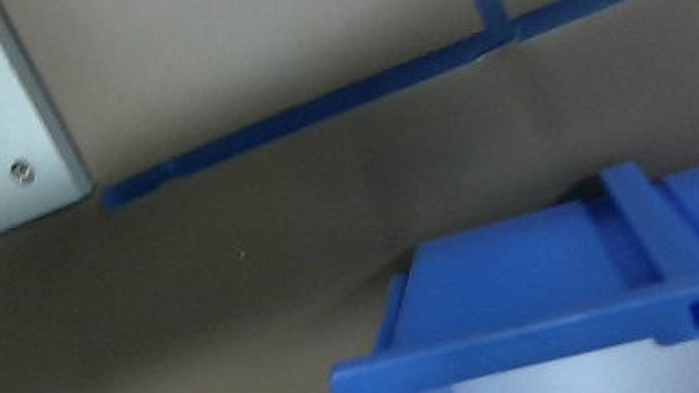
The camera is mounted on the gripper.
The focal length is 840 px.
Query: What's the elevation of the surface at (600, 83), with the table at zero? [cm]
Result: 0.0 centimetres
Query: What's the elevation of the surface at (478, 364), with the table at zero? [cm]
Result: 13.7 centimetres
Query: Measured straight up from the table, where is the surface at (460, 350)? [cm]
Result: 13.7 centimetres
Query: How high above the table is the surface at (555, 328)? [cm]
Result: 13.9 centimetres
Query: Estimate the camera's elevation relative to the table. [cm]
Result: 34.1 centimetres
